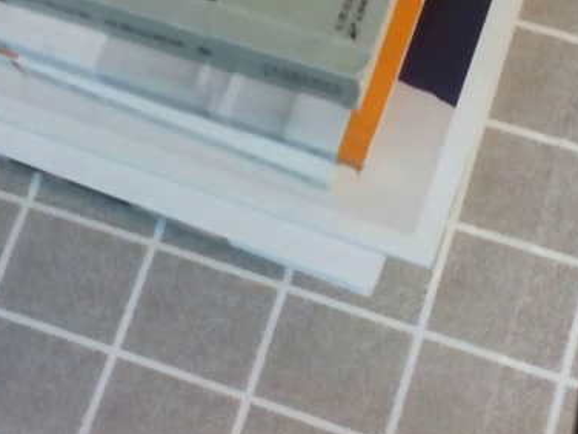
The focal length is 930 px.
From the viewpoint of this photo, the point at 215,322 is 12.7 inches away.
The photo places the point at 312,102 at a depth of 10.2 inches.
The point at 555,114 appears at a camera distance of 13.0 inches.
